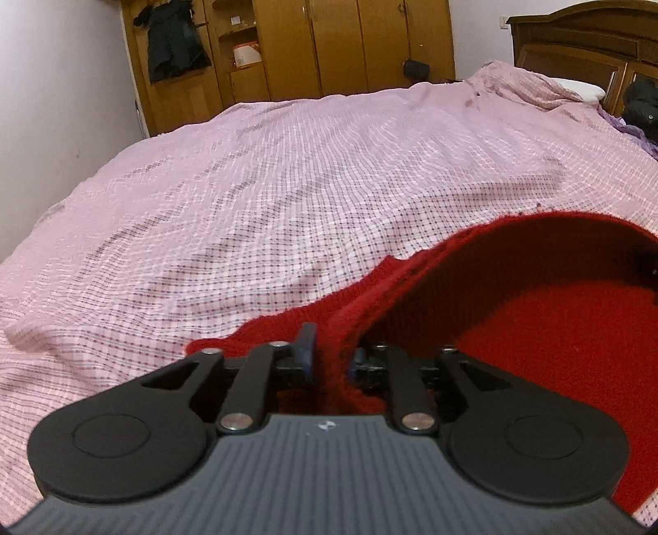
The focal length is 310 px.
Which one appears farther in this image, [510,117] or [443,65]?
[443,65]

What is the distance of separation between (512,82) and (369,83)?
1592 mm

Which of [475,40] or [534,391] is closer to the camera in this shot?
[534,391]

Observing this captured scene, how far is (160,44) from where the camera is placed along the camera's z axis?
2013mm

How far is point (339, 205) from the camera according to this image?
317mm

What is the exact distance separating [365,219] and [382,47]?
242.0cm

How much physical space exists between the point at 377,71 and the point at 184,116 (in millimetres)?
1940

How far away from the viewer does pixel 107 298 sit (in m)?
0.23

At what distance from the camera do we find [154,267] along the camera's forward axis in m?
0.26

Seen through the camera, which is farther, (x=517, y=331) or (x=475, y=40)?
(x=475, y=40)

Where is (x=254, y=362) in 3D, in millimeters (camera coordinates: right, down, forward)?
(-23, 31, 88)

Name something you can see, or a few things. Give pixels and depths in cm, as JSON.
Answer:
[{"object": "red knit garment", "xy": [555, 321], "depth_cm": 14.7}, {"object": "pink checked bedspread", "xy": [288, 198], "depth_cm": 34.5}]

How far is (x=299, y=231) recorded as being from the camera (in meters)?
0.28

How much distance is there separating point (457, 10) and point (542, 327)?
2751mm

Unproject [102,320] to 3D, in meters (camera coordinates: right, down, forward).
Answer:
(-0.183, 0.047, 0.192)

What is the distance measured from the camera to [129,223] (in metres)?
0.36

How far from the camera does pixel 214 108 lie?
2627 mm

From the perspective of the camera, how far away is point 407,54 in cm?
204.6
